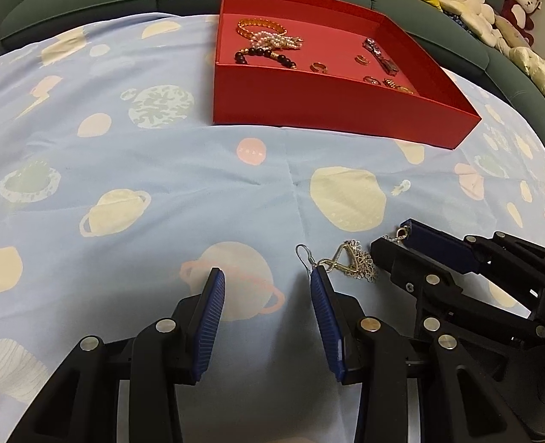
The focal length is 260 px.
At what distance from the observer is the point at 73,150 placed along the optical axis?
0.144 meters

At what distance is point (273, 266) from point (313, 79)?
11.3 centimetres

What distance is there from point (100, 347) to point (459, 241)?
174mm

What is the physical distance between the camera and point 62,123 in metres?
0.151

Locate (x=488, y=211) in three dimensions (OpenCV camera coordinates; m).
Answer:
(0.208, -0.007, 0.192)

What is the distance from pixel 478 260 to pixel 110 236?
204mm

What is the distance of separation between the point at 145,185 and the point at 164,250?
1.71 inches

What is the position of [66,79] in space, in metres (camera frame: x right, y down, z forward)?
(-0.202, -0.136, 0.172)

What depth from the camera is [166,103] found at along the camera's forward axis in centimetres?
17.6

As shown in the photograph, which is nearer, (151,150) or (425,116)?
(151,150)

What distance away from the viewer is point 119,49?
0.204 metres

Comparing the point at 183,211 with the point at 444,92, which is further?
the point at 444,92

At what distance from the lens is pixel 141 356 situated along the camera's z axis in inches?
2.51

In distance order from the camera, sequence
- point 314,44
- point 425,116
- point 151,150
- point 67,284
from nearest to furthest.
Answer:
1. point 67,284
2. point 151,150
3. point 425,116
4. point 314,44

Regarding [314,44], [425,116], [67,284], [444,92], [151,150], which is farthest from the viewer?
[314,44]

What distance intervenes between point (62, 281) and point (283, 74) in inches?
6.80

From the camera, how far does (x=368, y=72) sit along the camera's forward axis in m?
0.254

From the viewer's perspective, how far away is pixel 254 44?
0.727 ft

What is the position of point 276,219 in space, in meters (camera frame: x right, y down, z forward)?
(0.002, -0.001, 0.149)

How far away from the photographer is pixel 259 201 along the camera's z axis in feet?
0.499

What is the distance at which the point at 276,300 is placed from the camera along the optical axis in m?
0.128

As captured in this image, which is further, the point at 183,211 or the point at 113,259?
the point at 183,211

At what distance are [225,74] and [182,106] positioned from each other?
5.8 cm
